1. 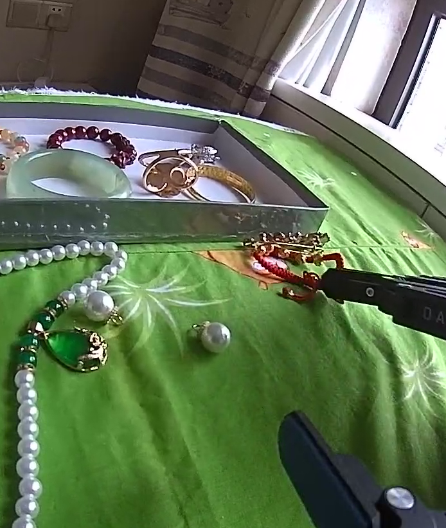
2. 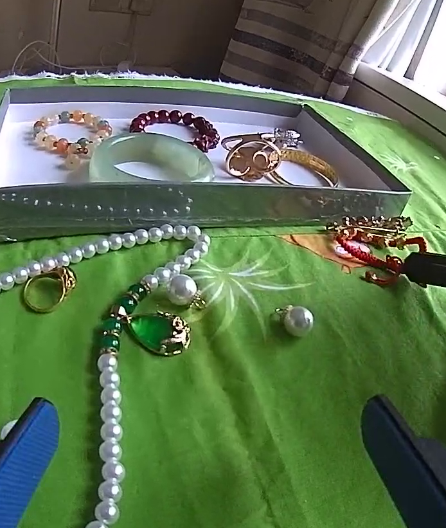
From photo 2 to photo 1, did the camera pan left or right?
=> right
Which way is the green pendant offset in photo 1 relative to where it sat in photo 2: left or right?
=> left
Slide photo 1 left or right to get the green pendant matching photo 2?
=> right
